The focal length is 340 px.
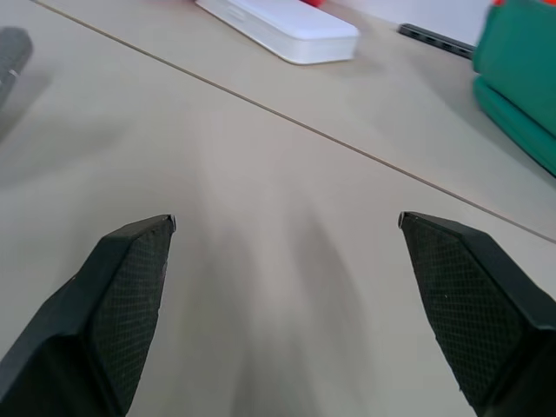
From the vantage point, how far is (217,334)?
0.371 feet

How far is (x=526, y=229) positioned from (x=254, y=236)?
0.508ft

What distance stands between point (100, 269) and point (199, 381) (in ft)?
0.175

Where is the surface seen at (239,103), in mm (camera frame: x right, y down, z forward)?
(-23, -70, 229)

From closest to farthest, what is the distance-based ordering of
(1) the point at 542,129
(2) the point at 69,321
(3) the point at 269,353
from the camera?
(2) the point at 69,321 → (3) the point at 269,353 → (1) the point at 542,129

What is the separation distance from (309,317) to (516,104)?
27.0cm

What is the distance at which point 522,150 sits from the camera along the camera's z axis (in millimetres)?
267

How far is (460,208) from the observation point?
7.62 inches

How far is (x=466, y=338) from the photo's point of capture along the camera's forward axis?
6.9cm

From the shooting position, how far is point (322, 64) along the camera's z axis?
31.1cm

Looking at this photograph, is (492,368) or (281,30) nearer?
(492,368)

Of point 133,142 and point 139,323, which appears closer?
point 139,323

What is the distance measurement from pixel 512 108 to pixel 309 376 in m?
0.289

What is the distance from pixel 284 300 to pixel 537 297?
83 millimetres

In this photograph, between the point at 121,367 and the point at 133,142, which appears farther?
the point at 133,142

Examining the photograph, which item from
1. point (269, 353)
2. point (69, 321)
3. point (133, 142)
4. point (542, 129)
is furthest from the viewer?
point (542, 129)

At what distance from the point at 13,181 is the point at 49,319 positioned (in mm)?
110

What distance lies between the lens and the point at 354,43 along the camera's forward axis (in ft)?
1.060

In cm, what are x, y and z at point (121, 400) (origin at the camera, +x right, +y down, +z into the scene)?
(-2.9, 3.7, 6.5)

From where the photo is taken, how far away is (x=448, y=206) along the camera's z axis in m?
0.193

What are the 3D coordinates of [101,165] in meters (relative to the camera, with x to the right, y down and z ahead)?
(-0.078, -0.019, 0.155)

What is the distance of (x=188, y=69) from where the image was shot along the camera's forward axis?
0.240 m

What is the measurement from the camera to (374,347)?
0.392 ft
